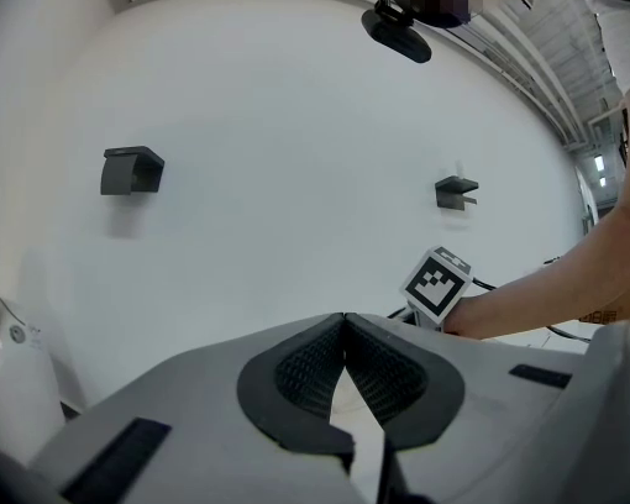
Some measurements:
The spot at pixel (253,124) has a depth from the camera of 55.8 centimeters.
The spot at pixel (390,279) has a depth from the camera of 62.6 centimeters.
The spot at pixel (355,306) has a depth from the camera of 60.5 centimeters.
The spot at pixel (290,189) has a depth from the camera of 57.7 centimeters.
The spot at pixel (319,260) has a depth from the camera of 58.9 centimeters.
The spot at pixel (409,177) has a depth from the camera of 64.7 centimeters.
